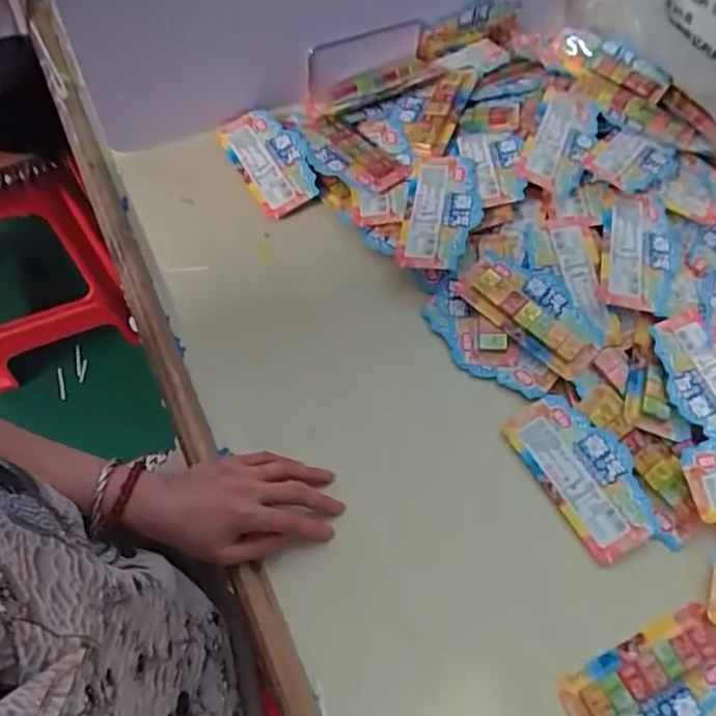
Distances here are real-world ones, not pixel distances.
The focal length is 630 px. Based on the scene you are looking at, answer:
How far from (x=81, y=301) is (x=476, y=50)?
796 mm

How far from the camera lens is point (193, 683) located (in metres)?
0.442

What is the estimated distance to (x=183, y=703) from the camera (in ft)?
1.403

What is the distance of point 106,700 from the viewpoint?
0.943ft

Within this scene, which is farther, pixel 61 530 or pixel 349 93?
pixel 349 93

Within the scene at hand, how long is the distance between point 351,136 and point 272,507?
43.9 cm

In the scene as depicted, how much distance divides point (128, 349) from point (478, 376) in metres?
0.865

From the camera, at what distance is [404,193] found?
0.692 meters

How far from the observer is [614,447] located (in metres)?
0.570

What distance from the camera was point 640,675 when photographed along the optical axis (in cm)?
49.5

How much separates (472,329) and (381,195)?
184 millimetres

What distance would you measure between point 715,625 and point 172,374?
20.08 inches

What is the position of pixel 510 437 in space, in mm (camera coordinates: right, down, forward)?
(141, 74, 587)

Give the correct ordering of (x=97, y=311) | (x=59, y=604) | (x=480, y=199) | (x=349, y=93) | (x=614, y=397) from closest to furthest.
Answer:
(x=59, y=604), (x=614, y=397), (x=480, y=199), (x=349, y=93), (x=97, y=311)

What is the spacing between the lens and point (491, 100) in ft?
2.453

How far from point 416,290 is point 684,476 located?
30.3 centimetres

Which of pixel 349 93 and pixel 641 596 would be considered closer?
pixel 641 596

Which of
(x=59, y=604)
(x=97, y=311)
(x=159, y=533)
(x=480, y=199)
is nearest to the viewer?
(x=59, y=604)

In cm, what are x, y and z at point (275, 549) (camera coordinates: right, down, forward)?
(-6.8, 15.7, 52.0)

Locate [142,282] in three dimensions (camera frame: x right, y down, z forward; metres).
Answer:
(-0.216, -0.076, 0.636)

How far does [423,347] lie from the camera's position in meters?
0.636

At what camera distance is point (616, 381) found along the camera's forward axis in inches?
23.65
